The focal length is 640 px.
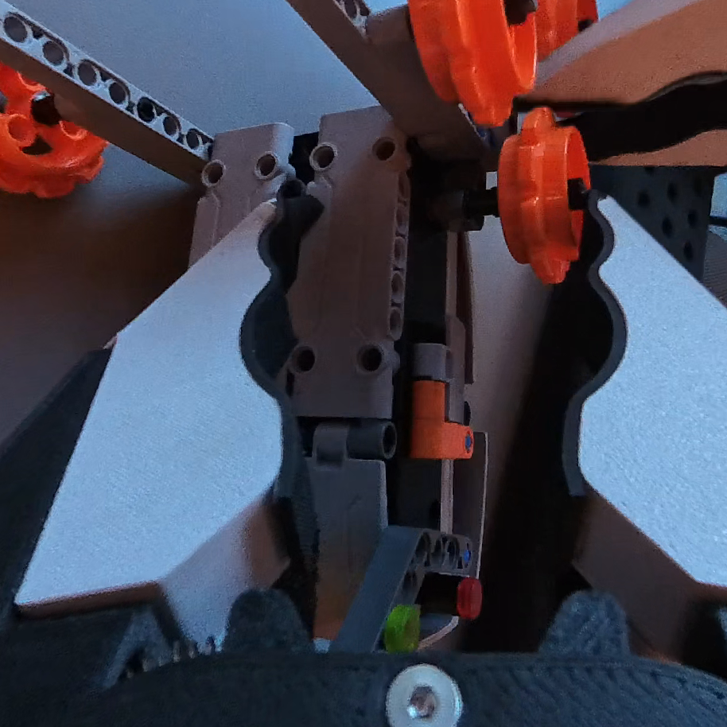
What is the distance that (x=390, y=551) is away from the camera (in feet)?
0.427

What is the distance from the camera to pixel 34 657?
6.7 centimetres

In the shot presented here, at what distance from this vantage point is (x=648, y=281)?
0.321 feet

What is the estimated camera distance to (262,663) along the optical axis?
5.9cm

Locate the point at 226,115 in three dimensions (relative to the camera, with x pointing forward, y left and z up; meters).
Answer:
(0.196, 0.042, 0.079)

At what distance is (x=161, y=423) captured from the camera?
0.281 ft

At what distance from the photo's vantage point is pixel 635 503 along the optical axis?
0.070m

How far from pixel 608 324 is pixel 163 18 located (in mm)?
165

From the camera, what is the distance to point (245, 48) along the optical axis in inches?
7.86

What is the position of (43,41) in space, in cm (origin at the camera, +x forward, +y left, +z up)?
(12.7, 6.2, 6.5)

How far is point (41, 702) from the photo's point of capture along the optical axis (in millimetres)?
63

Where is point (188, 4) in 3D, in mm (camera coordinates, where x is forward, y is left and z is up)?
(189, 53, 112)

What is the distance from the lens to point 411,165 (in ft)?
0.465
